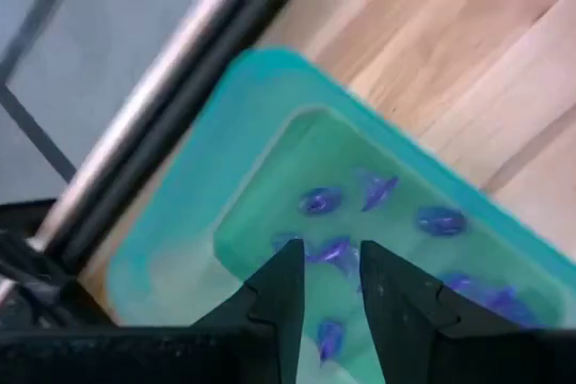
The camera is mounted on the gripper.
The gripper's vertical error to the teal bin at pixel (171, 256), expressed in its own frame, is 0.052 meters down.
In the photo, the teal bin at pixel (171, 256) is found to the left of the gripper.
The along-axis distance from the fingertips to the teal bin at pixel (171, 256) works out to 0.089 meters.
